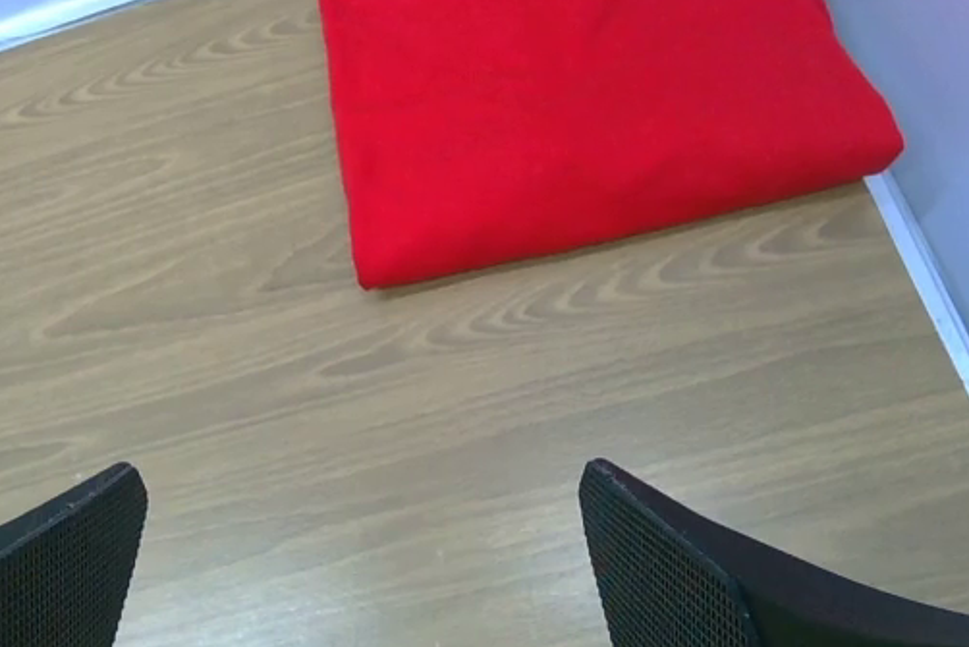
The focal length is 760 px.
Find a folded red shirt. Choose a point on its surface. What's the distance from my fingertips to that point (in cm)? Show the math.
Where the fingertips would meet: at (356, 481), depth ≈ 14.9 cm
Folded red shirt: at (595, 78), depth ≈ 38.5 cm
Forward = object depth − fingertip depth = 38.5 − 14.9 = 23.6 cm
Right of the fingertips ≈ 11.2 cm
Down from the fingertips ≈ -17.4 cm
Total distance = √(forward² + right² + down²) = √(23.6² + 11.2² + (-17.4)²) = 31.4 cm
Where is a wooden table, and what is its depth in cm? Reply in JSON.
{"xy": [153, 298], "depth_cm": 43.1}
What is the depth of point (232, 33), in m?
0.488
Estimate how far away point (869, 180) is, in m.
0.365
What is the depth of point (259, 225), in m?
0.432
